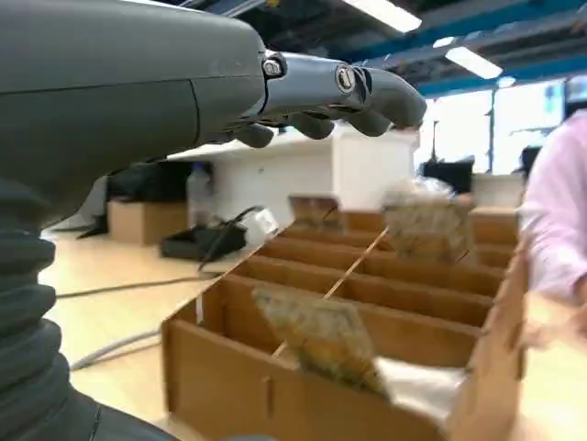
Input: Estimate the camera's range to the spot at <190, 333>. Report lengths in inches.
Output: It's 10 inches away.
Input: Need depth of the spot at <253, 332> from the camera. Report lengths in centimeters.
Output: The spot at <253, 332> sits about 29 centimeters away.
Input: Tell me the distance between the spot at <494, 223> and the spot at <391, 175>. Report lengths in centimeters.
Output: Approximately 40 centimeters.
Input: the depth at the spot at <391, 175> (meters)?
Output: About 0.65 meters from the camera.
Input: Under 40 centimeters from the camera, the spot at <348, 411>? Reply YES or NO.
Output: YES
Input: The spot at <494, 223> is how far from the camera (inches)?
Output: Its depth is about 10 inches.
